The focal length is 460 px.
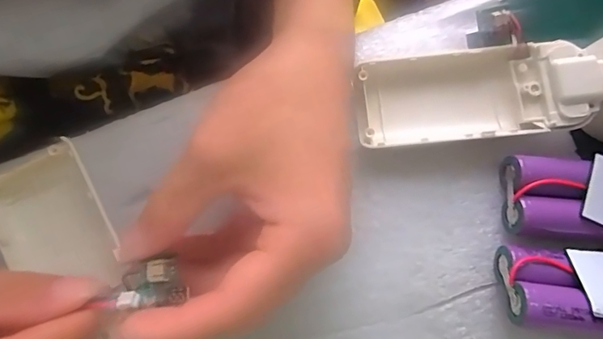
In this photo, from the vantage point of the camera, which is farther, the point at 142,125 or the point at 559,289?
the point at 142,125

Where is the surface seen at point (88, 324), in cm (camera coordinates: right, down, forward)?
(-7.7, 5.6, 16.9)

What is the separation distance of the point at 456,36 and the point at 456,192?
84mm

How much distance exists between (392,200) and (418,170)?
0.067 ft

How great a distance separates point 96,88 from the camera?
0.32m

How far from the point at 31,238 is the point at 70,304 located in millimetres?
45

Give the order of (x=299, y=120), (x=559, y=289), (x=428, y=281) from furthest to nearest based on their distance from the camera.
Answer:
(x=428, y=281), (x=559, y=289), (x=299, y=120)

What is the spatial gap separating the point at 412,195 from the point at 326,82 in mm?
75

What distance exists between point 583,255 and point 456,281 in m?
0.06

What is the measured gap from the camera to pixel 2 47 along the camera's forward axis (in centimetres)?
26.5

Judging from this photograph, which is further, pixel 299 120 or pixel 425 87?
pixel 425 87

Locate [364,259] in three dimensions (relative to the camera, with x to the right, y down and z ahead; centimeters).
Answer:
(3.0, 4.2, 21.9)

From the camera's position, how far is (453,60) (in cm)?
22.8

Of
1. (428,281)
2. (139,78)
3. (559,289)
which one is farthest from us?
(139,78)

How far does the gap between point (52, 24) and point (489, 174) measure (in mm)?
267

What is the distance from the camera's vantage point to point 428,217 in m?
0.22

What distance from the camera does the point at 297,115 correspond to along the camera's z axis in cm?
16.9

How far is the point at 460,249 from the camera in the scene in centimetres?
21.8

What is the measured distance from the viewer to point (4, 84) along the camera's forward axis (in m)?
0.31

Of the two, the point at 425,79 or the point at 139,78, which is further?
the point at 139,78

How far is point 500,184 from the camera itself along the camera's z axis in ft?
0.73

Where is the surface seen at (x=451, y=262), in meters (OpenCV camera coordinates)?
(0.069, 0.043, 0.217)

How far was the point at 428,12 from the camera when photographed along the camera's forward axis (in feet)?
0.80
